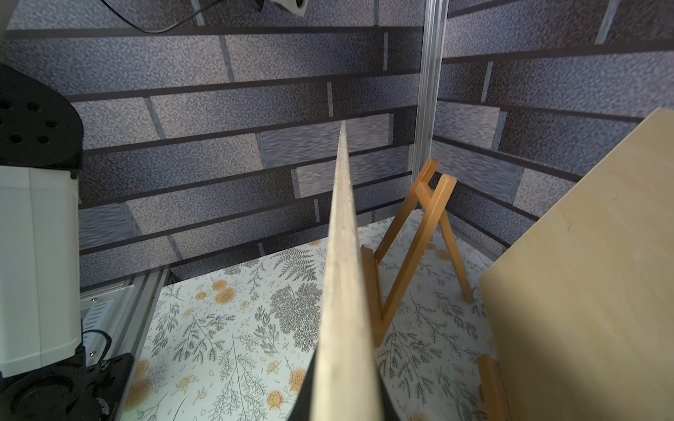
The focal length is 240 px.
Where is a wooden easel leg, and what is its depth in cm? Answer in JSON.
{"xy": [448, 181], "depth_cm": 30.4}
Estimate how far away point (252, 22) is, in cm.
44.4
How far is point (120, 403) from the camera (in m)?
0.336
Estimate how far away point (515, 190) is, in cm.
51.2
